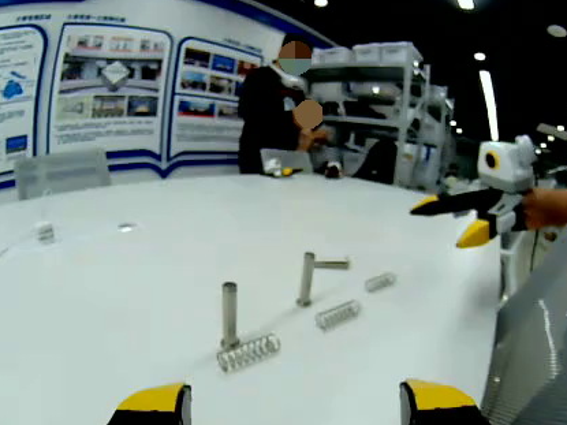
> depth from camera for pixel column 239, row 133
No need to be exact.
Looking through the camera, pixel column 239, row 133 is about 269 centimeters away.
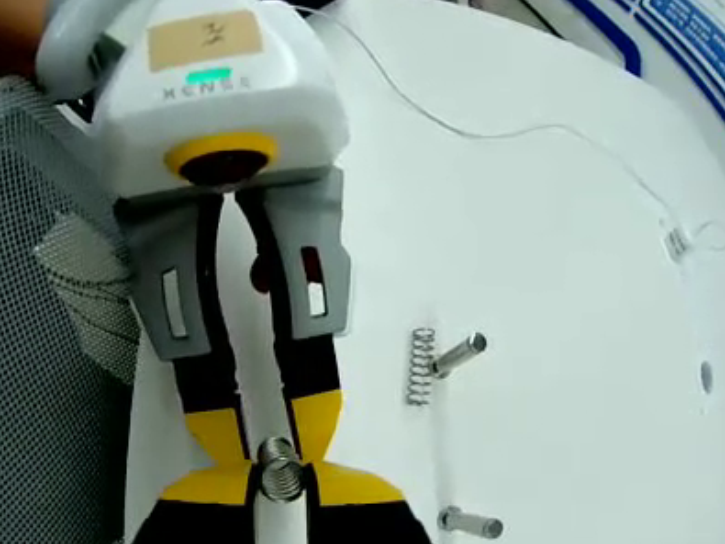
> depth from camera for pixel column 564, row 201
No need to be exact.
Looking through the camera, pixel column 564, row 201 is about 37 centimeters away.
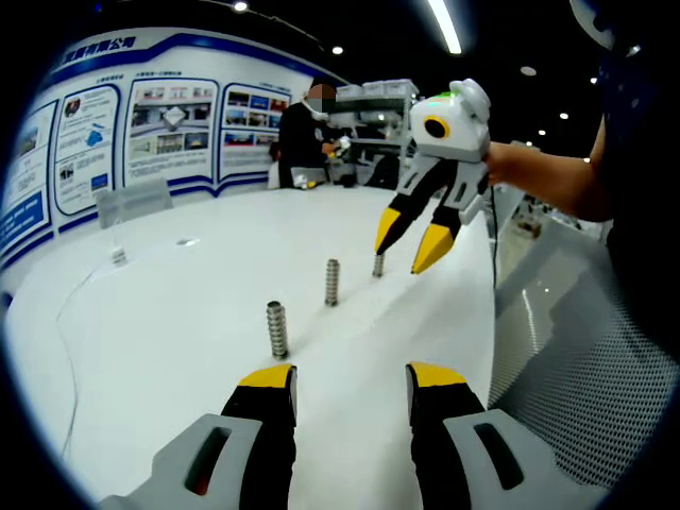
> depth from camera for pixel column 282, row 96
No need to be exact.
Looking through the camera, pixel column 282, row 96 is about 208 centimeters away.
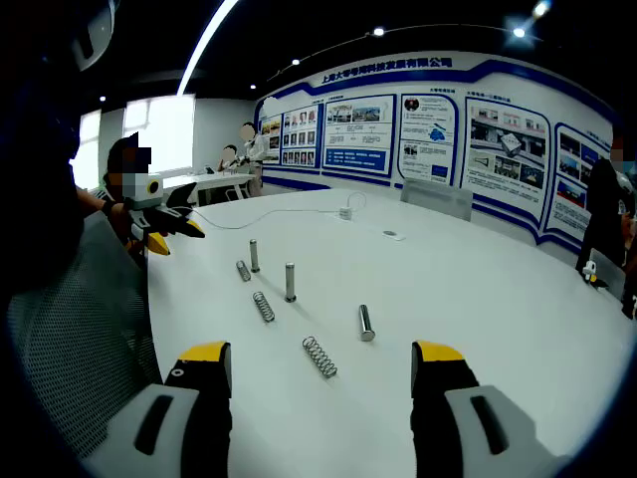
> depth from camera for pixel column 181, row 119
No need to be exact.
Looking through the camera, pixel column 181, row 119 is about 303 centimeters away.
